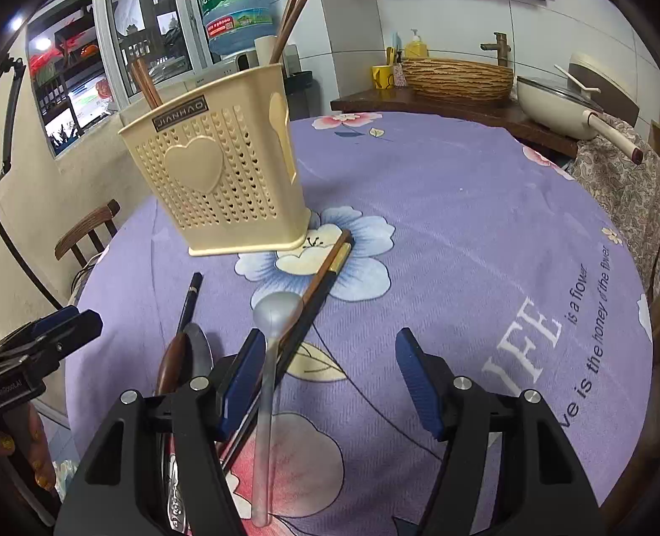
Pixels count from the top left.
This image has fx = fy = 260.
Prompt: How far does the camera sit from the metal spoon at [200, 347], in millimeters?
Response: I'd estimate 155 millimeters.

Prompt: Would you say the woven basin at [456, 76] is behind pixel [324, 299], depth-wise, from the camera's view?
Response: Yes

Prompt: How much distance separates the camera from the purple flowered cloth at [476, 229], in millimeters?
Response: Looks like 204 millimeters.

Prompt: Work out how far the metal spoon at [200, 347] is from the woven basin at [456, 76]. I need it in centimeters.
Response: roughly 79.9 centimeters

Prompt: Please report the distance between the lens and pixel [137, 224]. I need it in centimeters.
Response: Close to 34.5 centimeters.

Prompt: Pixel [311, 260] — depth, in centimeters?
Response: That's 21.8 centimeters.

